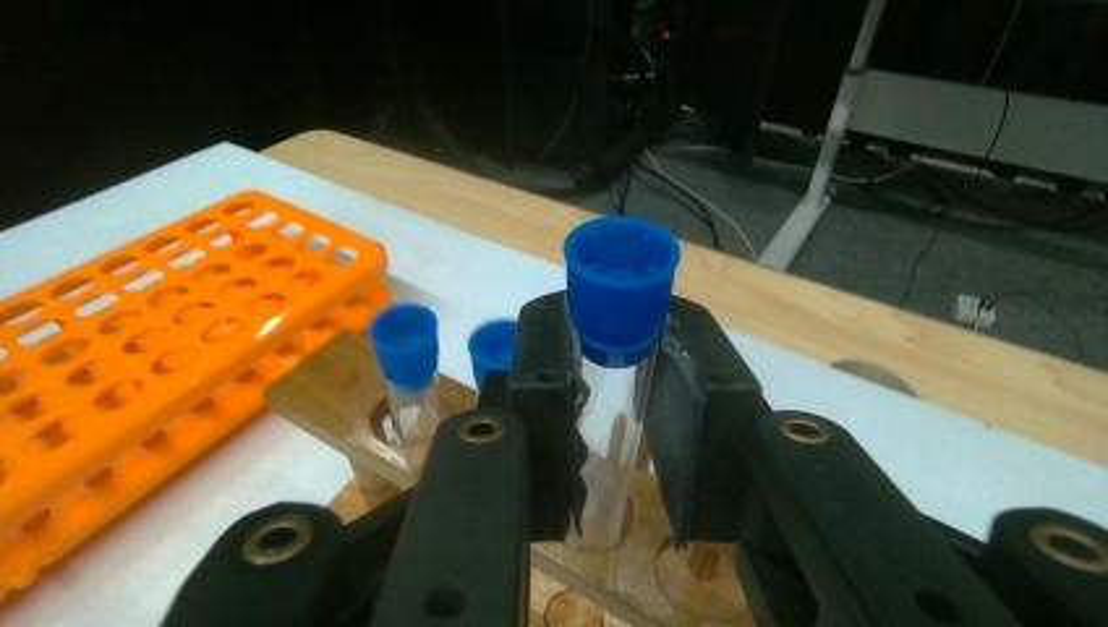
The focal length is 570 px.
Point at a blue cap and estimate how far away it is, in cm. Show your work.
Position in the image: (620, 249)
Opposite edges: (568, 292), (670, 292)
Apparent size = 670 - 568 = 102 px
Physical size ≈ 1.2 cm
Depth = focal length * physical size / apparent size = 570 * 1.2 / 102 = 6.7 cm
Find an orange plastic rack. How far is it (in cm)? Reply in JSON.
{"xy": [152, 340], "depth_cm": 24.9}
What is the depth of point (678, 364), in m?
0.078
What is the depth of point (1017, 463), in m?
0.251
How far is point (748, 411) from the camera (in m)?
0.072
